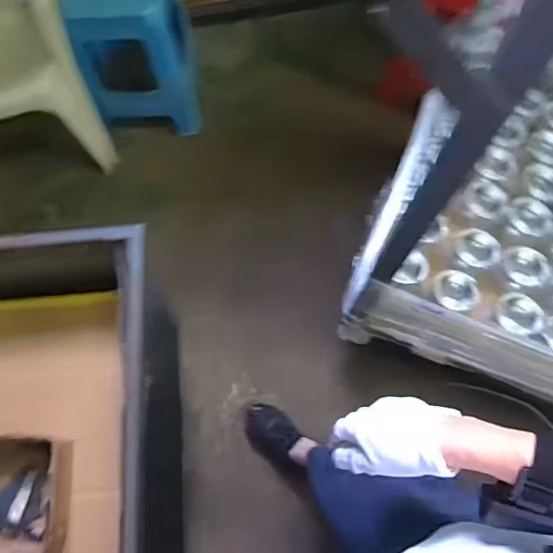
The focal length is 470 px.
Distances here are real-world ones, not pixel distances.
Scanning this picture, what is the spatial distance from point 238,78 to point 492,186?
86.8cm

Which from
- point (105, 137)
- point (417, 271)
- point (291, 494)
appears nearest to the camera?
point (417, 271)

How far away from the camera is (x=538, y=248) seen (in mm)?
1096

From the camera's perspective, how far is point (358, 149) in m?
1.541

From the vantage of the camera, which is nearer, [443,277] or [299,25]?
[443,277]

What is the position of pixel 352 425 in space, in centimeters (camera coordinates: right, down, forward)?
(7.8, 15.4, 49.6)

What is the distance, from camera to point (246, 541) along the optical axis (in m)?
1.230

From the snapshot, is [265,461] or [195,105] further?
[195,105]

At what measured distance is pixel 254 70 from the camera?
1.527 m

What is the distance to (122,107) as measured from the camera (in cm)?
142.2

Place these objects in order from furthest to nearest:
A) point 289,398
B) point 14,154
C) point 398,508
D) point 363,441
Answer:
1. point 14,154
2. point 289,398
3. point 398,508
4. point 363,441

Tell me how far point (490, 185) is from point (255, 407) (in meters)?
0.789

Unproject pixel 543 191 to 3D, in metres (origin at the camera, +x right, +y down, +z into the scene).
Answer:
(0.612, -0.196, 1.120)

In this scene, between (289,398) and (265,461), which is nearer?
(265,461)

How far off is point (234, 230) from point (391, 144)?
568 millimetres

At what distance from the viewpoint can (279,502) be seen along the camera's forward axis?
1.253 meters

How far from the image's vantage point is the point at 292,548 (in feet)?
3.972

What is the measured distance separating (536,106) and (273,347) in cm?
98.7

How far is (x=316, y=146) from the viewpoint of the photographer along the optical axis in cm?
156.5

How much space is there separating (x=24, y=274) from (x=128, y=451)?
69.6 centimetres

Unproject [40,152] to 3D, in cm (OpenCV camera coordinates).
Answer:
(-91.8, -47.9, 179.5)

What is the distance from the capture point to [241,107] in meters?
1.545

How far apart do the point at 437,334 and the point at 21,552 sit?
863mm
